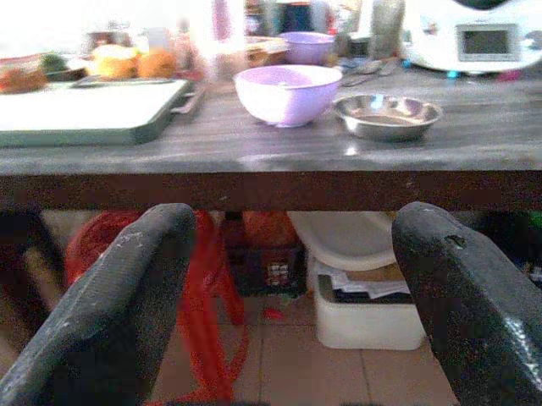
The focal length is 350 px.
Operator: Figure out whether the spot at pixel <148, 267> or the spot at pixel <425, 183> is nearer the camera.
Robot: spot at pixel <148, 267>
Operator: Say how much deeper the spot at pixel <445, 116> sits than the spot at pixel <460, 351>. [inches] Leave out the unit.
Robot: 15.1
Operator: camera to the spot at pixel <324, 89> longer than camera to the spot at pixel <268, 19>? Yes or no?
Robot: No
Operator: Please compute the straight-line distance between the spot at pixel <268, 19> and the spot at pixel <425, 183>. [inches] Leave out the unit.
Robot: 27.9
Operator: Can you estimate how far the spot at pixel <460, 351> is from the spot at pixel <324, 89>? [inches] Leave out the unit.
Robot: 15.0
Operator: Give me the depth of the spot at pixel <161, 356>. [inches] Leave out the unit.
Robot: 3.0
